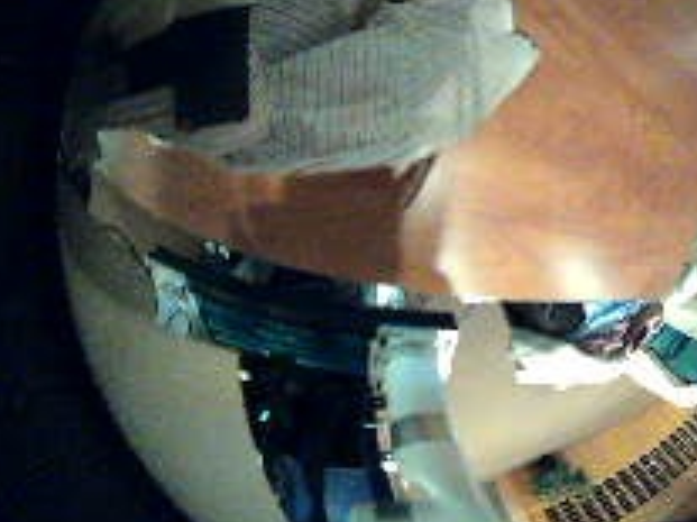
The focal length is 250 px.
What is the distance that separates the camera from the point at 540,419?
2113mm

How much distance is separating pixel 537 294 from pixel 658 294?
348 mm

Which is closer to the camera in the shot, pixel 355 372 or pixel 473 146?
pixel 473 146

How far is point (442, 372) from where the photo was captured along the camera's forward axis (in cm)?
43.8

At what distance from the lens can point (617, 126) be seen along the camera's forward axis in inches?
5.59

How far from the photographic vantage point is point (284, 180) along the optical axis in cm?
27.1

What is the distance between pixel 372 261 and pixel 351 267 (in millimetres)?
25

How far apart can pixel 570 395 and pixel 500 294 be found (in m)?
2.818

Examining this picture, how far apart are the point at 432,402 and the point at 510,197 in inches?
12.36

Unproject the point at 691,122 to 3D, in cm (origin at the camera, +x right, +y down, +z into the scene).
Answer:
(46.1, -18.2, 8.1)

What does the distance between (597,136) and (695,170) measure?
0.872ft

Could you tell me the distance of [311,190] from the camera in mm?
270

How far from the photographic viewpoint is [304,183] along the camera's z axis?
0.268 meters

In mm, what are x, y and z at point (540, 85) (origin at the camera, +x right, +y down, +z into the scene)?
(165, -171, 156)

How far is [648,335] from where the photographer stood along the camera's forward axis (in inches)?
15.27

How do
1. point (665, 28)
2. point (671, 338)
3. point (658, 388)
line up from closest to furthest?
1. point (665, 28)
2. point (671, 338)
3. point (658, 388)

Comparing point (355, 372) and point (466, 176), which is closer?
point (466, 176)

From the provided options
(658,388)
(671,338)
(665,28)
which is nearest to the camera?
(665,28)

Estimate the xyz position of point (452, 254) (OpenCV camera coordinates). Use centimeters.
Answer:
(11.4, -0.5, 27.7)

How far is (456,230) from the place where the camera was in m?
0.261

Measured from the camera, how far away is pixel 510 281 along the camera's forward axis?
0.285 m

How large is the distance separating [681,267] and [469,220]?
0.527 meters
